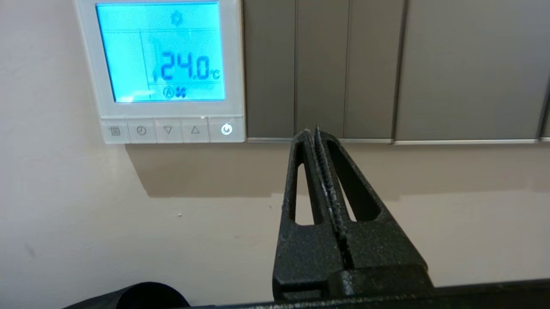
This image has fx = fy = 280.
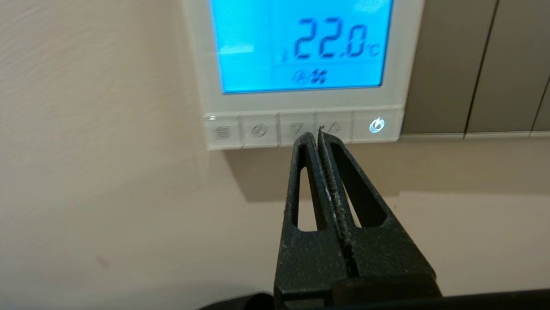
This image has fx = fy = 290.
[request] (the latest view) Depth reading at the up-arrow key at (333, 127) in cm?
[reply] 12.0
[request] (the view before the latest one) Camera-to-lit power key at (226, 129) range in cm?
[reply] 15.7
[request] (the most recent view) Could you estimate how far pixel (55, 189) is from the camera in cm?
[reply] 15.8
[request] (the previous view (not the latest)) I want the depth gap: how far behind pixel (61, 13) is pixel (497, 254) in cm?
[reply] 4.5
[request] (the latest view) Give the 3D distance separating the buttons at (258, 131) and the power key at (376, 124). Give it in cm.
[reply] 4.9
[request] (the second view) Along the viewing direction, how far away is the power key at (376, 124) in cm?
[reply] 12.0
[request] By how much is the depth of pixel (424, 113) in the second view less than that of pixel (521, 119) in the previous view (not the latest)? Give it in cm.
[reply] 3.8
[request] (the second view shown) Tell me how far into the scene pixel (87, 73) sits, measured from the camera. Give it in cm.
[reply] 12.8
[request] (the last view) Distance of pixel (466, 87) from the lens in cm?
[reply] 11.4
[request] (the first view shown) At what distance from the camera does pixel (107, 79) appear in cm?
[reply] 14.8
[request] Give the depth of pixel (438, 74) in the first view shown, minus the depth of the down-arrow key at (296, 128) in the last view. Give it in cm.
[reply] 3.0
